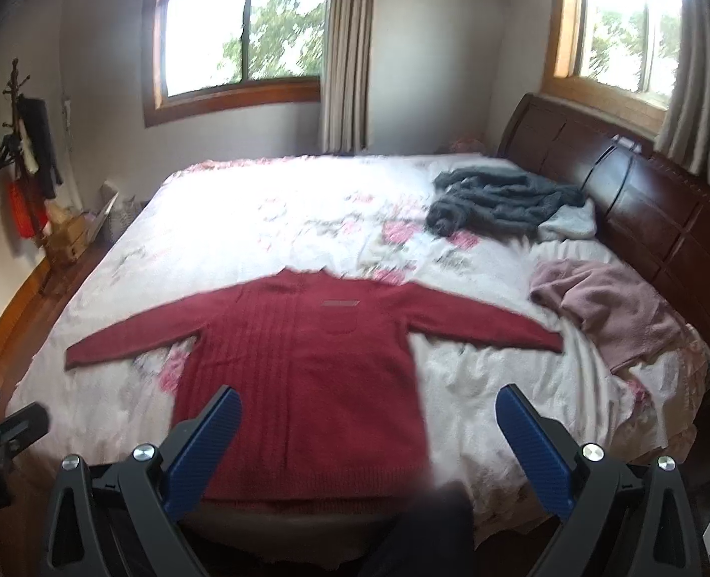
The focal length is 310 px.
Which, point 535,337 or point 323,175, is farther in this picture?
point 323,175

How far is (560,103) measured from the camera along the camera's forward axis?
1.16 meters

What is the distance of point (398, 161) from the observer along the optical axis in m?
1.60

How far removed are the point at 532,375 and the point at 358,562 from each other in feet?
1.94

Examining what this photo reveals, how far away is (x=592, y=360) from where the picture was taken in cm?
56.0

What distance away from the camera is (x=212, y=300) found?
2.383ft

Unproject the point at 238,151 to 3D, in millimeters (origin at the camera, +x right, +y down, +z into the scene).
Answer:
(-873, -1034, 2055)

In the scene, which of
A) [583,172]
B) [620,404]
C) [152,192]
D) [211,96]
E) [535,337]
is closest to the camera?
[620,404]

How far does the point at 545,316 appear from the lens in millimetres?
698

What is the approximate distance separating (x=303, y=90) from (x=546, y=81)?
1.59m

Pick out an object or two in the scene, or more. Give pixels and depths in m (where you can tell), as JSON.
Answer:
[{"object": "dark red knitted sweater", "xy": [309, 376], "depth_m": 0.564}, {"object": "dark wooden headboard", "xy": [670, 226]}]

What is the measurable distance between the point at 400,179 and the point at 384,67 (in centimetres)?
102.6

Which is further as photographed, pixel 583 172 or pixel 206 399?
pixel 583 172

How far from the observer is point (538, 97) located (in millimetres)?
1324

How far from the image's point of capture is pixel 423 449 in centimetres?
44.9

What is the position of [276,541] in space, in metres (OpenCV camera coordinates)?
(-0.154, 0.466, 0.421)

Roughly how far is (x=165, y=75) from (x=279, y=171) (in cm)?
152.6

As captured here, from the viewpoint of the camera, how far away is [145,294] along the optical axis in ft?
2.44
